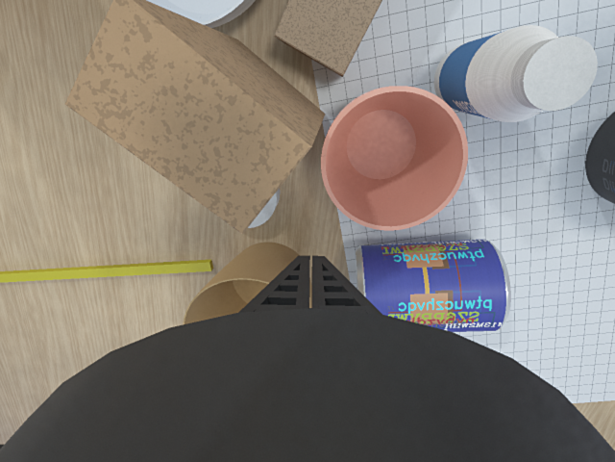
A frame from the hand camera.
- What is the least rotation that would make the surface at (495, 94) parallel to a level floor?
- 66 deg
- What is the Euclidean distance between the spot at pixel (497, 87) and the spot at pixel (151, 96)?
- 16.3 cm
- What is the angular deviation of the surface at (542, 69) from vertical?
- 90 deg
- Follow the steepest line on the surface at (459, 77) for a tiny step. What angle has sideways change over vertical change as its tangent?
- 0 deg
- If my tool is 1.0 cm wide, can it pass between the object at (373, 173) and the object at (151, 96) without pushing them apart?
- No
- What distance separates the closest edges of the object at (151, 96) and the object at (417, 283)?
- 8.9 cm
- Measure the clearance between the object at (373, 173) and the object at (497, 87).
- 0.9 cm
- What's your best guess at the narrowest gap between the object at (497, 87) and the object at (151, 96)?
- 8.5 cm
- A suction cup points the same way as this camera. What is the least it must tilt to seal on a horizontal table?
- 23 deg
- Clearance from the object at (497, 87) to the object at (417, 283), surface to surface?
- 9.7 cm
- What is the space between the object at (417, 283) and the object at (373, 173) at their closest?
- 3.2 cm
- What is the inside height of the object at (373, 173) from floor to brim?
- 7.0 cm
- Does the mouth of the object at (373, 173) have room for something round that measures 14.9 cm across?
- No
